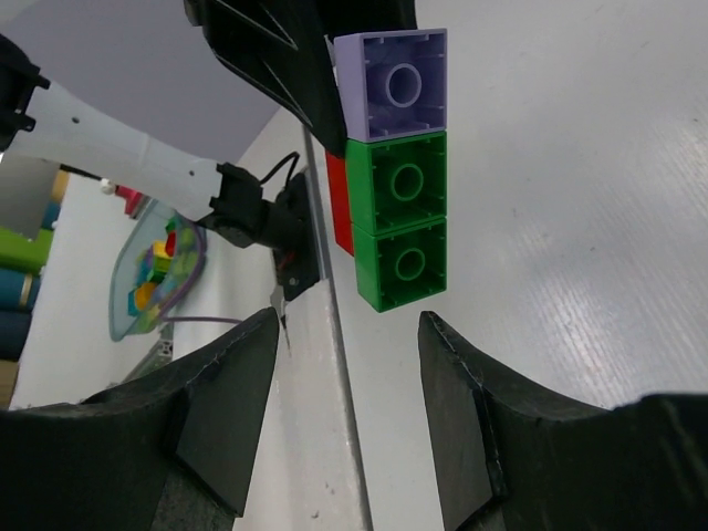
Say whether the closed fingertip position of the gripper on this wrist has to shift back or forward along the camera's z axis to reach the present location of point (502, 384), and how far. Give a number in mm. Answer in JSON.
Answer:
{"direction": "back", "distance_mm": 67}

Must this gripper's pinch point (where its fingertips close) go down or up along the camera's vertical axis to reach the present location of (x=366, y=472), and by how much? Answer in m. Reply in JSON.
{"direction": "down", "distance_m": 0.185}

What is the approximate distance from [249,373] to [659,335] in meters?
0.264

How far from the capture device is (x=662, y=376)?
0.260 m

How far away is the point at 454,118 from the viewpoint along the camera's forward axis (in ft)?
1.501

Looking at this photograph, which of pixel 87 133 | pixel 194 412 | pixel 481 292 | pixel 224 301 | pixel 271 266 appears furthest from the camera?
pixel 224 301

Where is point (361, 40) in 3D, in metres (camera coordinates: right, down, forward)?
(-0.001, -0.064, 0.124)

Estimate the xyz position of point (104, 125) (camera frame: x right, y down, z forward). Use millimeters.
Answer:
(-261, -139, 434)

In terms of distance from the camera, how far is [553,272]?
0.329 m

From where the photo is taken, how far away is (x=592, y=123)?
337mm

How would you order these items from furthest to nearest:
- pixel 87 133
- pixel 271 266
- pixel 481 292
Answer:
1. pixel 271 266
2. pixel 87 133
3. pixel 481 292

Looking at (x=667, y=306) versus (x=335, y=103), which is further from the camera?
(x=667, y=306)

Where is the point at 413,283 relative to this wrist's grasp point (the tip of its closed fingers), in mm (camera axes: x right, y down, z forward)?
(25, -11, 18)

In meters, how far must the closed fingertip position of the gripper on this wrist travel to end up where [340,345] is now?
0.363

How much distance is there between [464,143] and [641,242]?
0.201m

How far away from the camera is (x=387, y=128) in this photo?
0.459 feet

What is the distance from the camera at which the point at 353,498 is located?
1.378 feet

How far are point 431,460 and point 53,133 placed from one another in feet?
1.491

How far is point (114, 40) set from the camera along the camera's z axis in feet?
2.074

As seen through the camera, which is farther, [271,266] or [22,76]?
[271,266]

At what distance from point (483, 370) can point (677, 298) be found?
24.2cm

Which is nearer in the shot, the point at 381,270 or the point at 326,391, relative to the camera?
the point at 381,270

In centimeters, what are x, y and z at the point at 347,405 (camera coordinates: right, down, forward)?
(-1.6, 15.2, 46.3)

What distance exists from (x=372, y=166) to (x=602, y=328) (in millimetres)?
232

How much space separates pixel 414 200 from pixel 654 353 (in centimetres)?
21.0

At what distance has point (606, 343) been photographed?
0.947ft

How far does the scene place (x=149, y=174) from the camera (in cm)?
46.9
